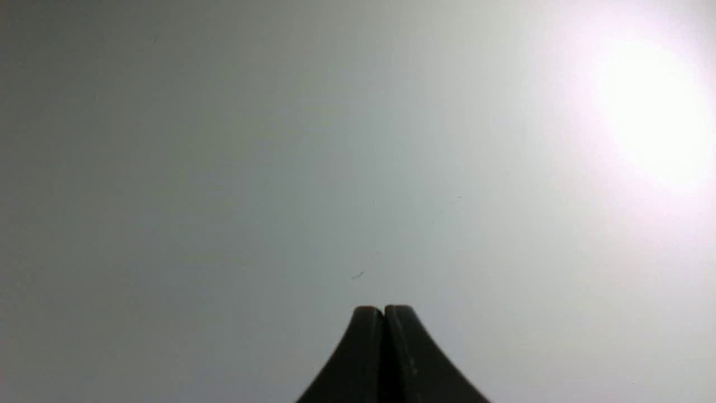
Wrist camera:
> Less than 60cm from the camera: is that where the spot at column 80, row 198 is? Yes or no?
Yes
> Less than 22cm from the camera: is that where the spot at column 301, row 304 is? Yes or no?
No
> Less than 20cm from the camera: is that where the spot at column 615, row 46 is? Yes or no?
No
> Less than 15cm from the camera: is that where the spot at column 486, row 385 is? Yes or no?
No
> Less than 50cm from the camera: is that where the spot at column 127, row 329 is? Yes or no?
Yes
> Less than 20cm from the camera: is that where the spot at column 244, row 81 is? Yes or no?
No
